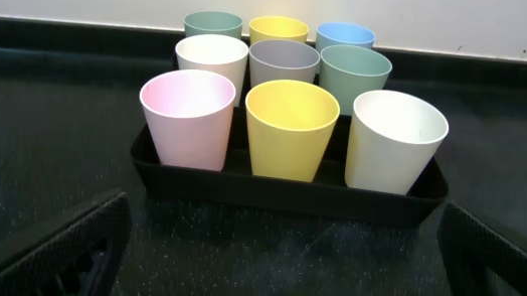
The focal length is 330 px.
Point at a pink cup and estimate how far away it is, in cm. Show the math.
Position in the image: (188, 95)
Endpoints: (180, 165), (190, 69)
Span in pixels = sqrt((190 - 180)^2 + (165 - 69)^2) = 97 px
True span ≈ 8.5 cm
Depth = focal length * true span / span in pixels = 330 * 8.5 / 97 = 28.9 cm
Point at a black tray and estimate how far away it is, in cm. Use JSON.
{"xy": [322, 196], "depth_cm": 25.5}
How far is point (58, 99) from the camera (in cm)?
39.3
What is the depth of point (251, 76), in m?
0.357
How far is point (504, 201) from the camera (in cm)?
30.4
